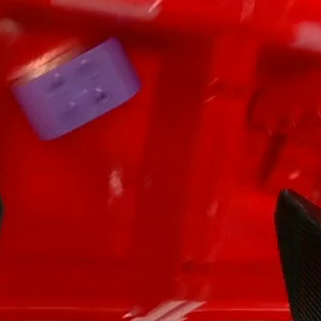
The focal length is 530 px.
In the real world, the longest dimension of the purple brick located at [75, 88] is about 60 mm.
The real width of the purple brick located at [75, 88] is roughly 33 mm.
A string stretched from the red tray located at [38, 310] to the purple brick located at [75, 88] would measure 117 mm.
